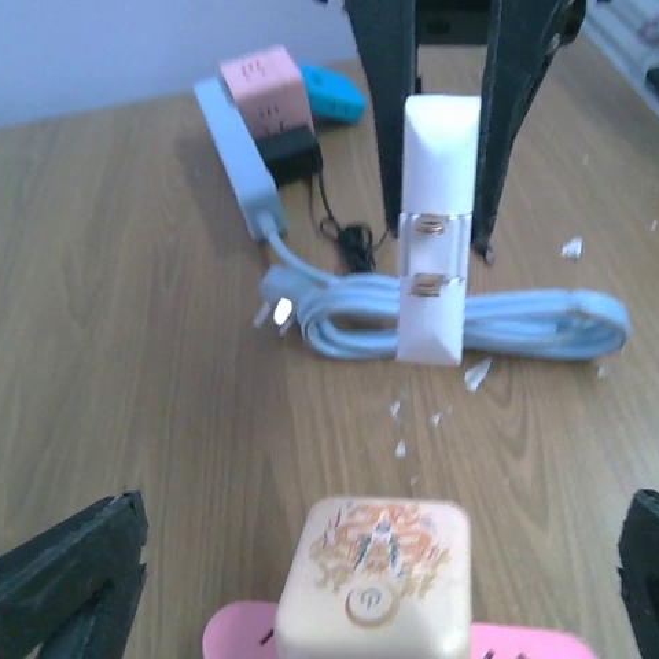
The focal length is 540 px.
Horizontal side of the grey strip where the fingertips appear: right
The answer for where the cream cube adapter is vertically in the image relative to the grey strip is down.
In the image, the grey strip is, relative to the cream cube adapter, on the left.
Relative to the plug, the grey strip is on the left in the image.
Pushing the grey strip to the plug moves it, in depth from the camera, closer
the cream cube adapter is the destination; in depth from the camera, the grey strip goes closer
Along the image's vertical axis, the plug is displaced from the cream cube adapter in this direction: up.
